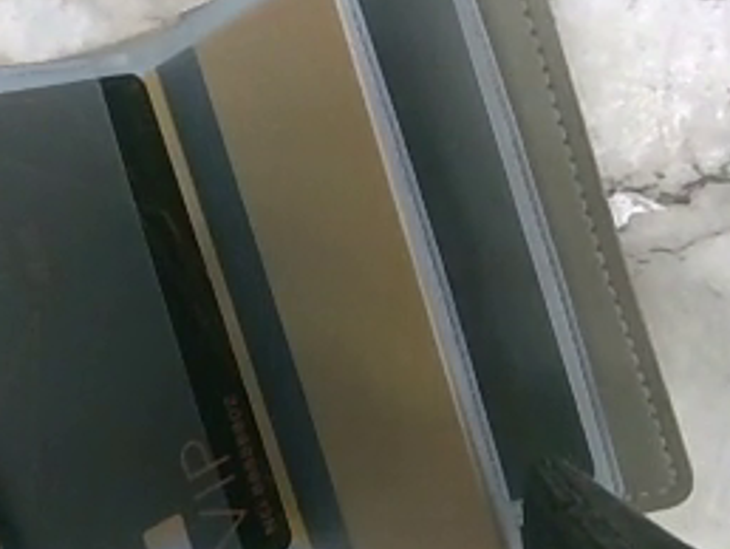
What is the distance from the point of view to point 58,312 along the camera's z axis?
0.480ft

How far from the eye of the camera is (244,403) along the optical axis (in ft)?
0.554

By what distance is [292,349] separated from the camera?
0.161 meters

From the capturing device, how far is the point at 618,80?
0.190 meters

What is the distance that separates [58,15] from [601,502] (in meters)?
0.126

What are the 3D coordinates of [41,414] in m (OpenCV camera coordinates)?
(-0.043, 0.018, 0.143)

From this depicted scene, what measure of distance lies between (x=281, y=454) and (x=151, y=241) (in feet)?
0.127

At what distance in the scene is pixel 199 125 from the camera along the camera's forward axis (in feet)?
0.521

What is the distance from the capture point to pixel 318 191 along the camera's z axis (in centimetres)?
14.8

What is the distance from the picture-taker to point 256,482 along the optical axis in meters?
0.169

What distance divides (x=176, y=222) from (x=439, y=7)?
48 mm

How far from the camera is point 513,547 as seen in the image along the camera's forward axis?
0.146 m

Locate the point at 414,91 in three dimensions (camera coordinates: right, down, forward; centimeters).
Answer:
(0.7, -2.5, 15.9)

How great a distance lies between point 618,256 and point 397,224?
0.059 metres

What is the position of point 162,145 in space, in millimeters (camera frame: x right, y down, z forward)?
(-30, -19, 163)

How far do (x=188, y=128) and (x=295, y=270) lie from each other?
0.026 m

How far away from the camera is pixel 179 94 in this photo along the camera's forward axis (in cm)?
16.0
